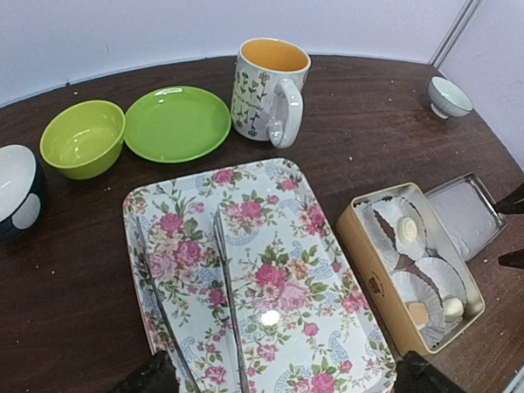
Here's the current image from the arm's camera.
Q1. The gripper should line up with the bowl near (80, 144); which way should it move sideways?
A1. Left.

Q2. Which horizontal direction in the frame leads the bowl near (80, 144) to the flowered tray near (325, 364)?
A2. Right.

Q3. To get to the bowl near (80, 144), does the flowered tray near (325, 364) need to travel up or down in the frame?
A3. Up.

